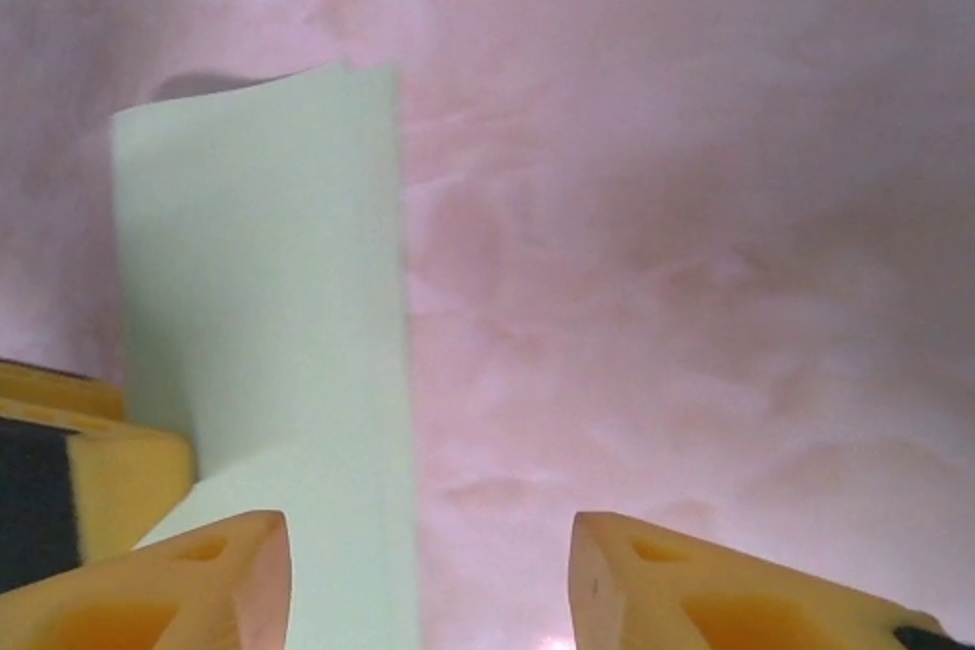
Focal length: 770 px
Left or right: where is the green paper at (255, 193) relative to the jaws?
Left
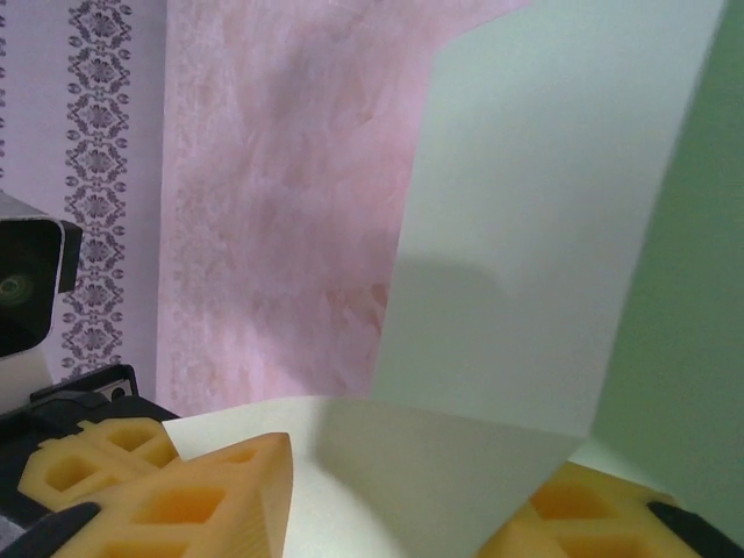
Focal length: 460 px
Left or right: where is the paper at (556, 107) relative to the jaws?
Right
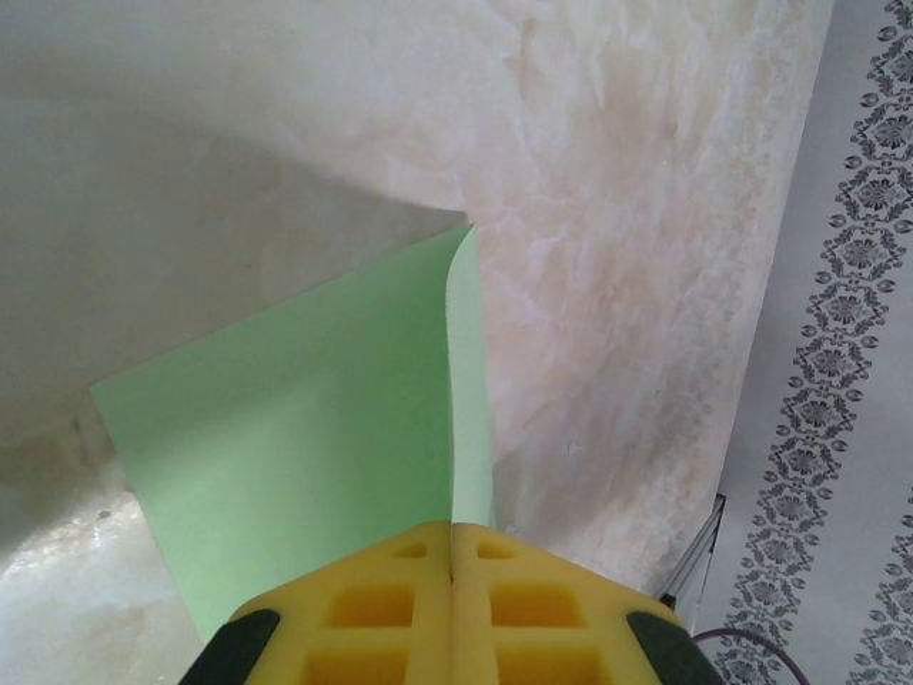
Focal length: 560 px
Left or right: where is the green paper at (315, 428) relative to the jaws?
Left
